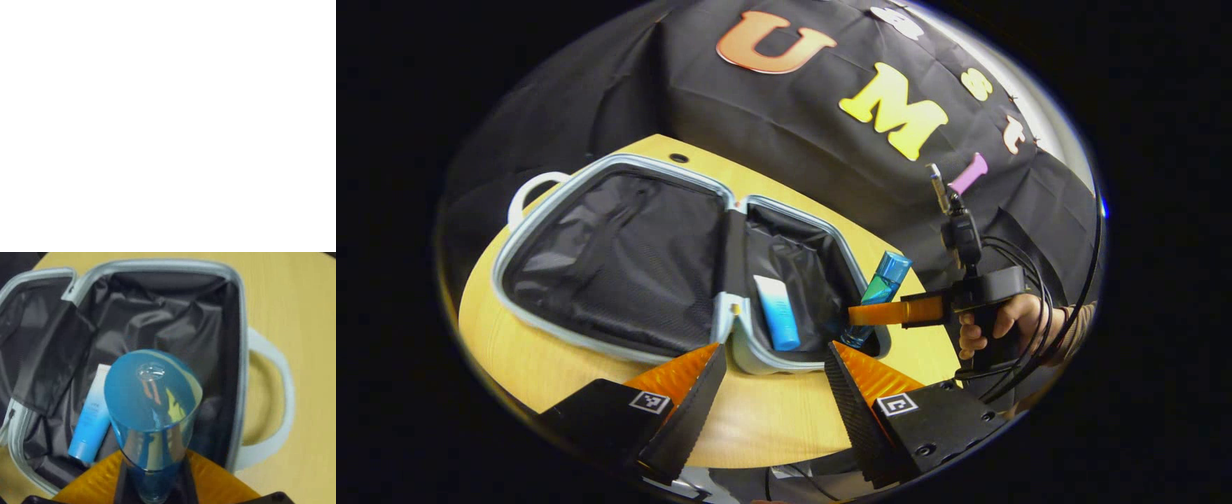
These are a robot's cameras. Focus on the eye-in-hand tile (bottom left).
[request] How much depth separates the bottle located at column 153, row 410 from the surface at column 258, row 477 (centimeters)?
[reply] 15.8 centimeters.
[request] the depth at the tube located at column 91, row 424 (centimeters)?
[reply] 23.9 centimeters.
[request] How far away does the surface at column 280, row 441 sit from the point where this was shot (centimeters)?
[reply] 24.4 centimeters.
[request] Say which is more distant from the camera: the surface at column 280, row 413 or the surface at column 335, row 305.
[reply] The surface at column 335, row 305.
[request] From this vantage point, how far off is the surface at column 164, row 294 (centimeters)?
[reply] 29.9 centimeters.
[request] Based on this photo, what's the distance between the bottle located at column 153, row 410 and the tube located at column 91, row 424 (centimeters)?
[reply] 19.0 centimeters.
[request] I want to know how far the surface at column 216, row 381 is from the camera. (Unit: centimeters)
[reply] 25.5 centimeters.
[request] how far away is the surface at column 118, row 488 from the camera in this shot
(Unit: centimeters)
[reply] 9.6 centimeters.
